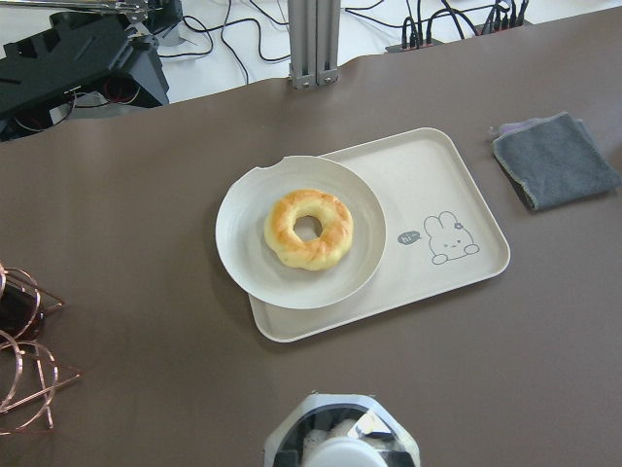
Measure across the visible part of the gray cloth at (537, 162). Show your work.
True size: about 12.8 cm
Opposite edges: (505, 172), (596, 146)
Size in pixels = sqrt((596 - 505)^2 + (172 - 146)^2) = 95 px
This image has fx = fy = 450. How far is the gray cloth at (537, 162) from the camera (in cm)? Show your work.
Depth = focal length * true size / size in pixels = 450 * 12.8 / 95 = 60.6 cm
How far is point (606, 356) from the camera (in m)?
0.488
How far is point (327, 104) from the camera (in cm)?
64.7
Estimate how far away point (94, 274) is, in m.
0.545
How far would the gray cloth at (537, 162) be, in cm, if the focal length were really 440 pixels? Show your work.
Depth = focal length * true size / size in pixels = 440 * 12.8 / 95 = 59.3 cm
